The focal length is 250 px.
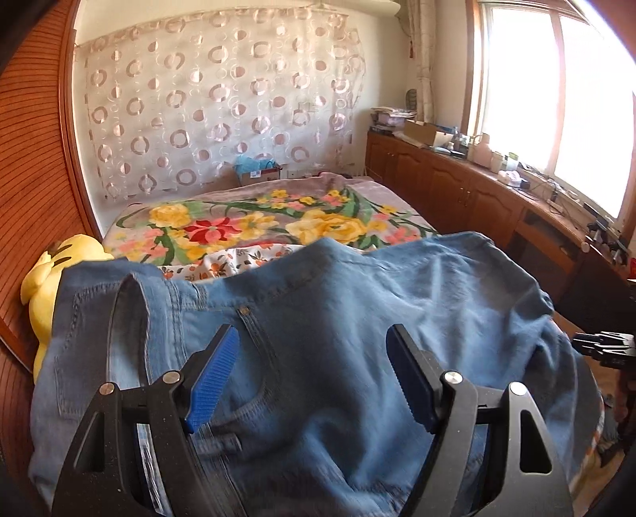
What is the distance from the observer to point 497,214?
1060 mm

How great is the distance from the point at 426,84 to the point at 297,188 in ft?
4.839

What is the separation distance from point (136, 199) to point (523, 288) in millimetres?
2164

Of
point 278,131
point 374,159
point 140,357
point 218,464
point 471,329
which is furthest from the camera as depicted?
point 374,159

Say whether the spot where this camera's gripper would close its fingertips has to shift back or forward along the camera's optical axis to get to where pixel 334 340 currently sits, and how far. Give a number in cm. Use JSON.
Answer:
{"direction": "forward", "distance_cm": 5.8}

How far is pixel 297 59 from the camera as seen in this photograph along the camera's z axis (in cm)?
134.1

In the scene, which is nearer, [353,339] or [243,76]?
[353,339]

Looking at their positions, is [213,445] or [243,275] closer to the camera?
[213,445]

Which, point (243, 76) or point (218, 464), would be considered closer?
point (218, 464)

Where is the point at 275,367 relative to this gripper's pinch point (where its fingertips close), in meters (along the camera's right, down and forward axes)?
(-0.029, 0.045, 0.051)

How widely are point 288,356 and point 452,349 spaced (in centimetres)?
15.1

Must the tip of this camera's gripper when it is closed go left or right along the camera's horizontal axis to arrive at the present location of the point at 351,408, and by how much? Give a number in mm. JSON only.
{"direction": "right", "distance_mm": 28}

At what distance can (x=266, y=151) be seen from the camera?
173.2 cm

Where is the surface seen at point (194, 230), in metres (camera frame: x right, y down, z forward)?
(-0.432, -0.136, 0.825)

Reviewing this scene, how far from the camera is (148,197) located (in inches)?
60.72

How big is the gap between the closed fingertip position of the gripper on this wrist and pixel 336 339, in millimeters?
65

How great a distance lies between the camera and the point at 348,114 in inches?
68.11

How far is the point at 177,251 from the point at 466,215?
1509 millimetres

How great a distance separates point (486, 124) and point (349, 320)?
6.415 feet

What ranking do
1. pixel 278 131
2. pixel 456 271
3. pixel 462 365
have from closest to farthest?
1. pixel 462 365
2. pixel 456 271
3. pixel 278 131

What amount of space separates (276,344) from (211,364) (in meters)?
0.118

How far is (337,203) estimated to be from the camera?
1.083 metres

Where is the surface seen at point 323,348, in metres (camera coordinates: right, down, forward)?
(0.009, 0.064, 0.185)

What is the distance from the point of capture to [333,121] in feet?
5.681

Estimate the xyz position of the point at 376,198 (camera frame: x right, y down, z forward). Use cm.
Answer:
(32.9, -35.3, 119.7)

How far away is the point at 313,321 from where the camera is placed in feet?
0.671

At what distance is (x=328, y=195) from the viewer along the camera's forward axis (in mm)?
1144
